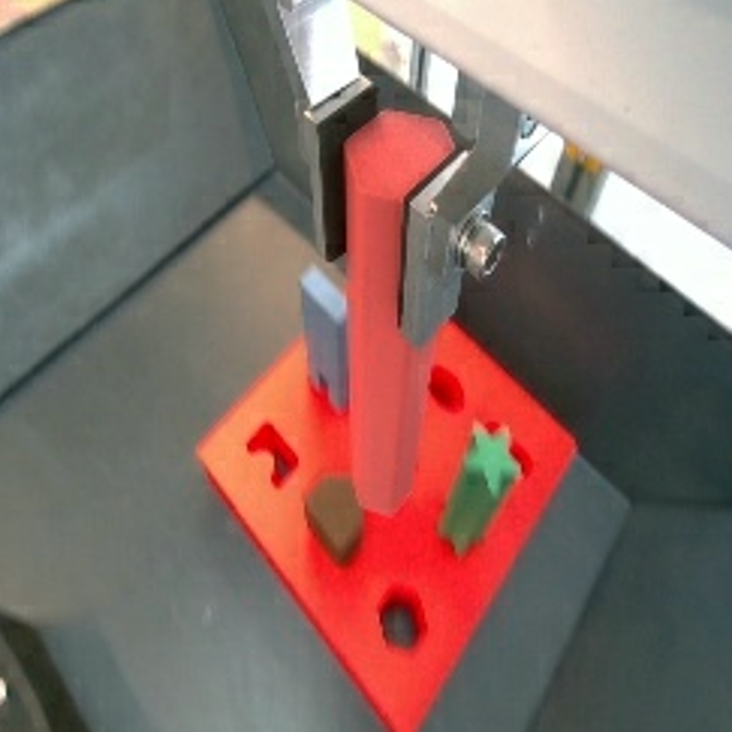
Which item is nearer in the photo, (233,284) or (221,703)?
(221,703)

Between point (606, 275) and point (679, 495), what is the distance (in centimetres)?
16.0

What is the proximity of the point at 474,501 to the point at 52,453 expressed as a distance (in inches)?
15.20

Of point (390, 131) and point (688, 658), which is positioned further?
point (688, 658)

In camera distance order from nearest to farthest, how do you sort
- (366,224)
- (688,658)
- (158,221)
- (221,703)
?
(366,224) < (688,658) < (221,703) < (158,221)

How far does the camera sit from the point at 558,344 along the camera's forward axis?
429 mm

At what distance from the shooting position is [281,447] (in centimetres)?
40.8

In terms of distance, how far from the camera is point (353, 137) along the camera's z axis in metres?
0.135

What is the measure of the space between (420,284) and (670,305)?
309 mm

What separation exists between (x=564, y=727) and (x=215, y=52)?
0.611 meters

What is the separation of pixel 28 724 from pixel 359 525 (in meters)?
0.271

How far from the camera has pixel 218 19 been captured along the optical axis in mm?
548

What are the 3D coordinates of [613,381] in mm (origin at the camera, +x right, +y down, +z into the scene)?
(213, 10, 404)

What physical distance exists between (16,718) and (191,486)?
6.74 inches

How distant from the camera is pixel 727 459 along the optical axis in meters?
0.362

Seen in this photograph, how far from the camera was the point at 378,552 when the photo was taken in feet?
1.180

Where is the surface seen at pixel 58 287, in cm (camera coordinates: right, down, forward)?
(-31.4, -6.0, 47.3)

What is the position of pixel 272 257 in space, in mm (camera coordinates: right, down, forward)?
(-107, -94, 540)

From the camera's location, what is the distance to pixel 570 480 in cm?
44.6

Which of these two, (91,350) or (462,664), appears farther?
(91,350)

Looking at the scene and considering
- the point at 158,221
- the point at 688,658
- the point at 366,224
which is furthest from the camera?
the point at 158,221

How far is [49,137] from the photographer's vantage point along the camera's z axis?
0.464 m

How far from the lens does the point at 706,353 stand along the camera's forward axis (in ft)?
1.131
